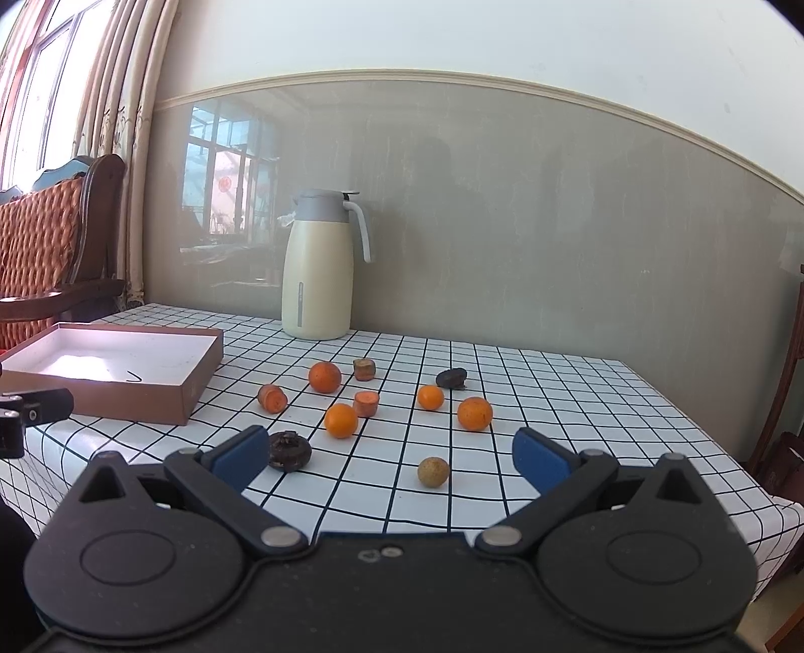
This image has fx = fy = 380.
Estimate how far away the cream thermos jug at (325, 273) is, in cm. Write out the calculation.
Real span ≈ 26.8 cm
Opposite edges: (316, 339), (338, 191)
Span in pixels = sqrt((338 - 316)^2 + (339 - 191)^2) = 150 px
Distance = focal length * real span / span in pixels = 380 * 26.8 / 150 = 67.9 cm
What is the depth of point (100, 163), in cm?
63.5
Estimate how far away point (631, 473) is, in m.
0.076
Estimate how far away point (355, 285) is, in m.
0.770
